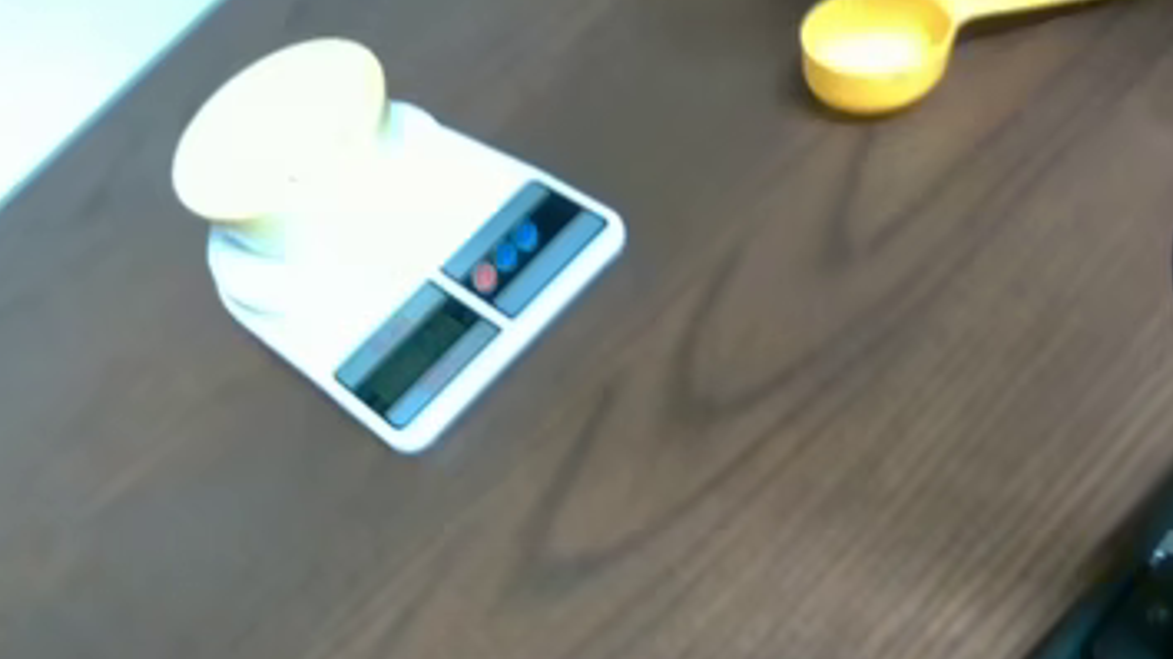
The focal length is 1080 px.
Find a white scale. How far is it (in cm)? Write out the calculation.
Position in the image: (402, 246)
Edge pixels: (273, 345), (450, 131)
Size in the image = √((450 - 273)² + (345 - 131)²) = 278 px
Real size ≈ 14.7 cm
Distance = focal length × real size / size in the image = 1080 × 14.7 / 278 = 57.1 cm
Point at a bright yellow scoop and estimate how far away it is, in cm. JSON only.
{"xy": [883, 28], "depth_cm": 48.8}
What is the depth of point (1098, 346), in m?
0.394
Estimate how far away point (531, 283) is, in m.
0.502
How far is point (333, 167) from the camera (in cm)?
49.7
